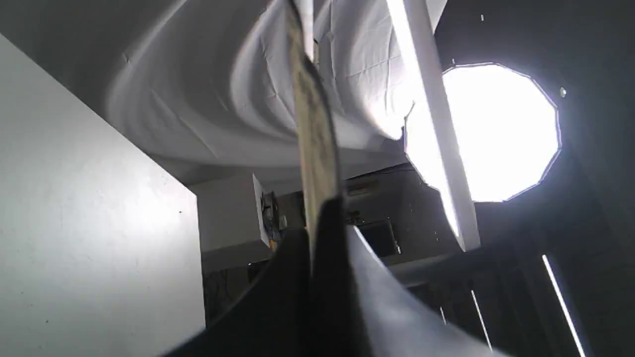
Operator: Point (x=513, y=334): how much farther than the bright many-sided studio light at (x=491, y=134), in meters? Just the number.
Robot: 2.18
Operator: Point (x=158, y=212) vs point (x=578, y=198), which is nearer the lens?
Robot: point (x=158, y=212)
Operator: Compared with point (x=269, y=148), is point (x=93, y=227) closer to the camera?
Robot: yep
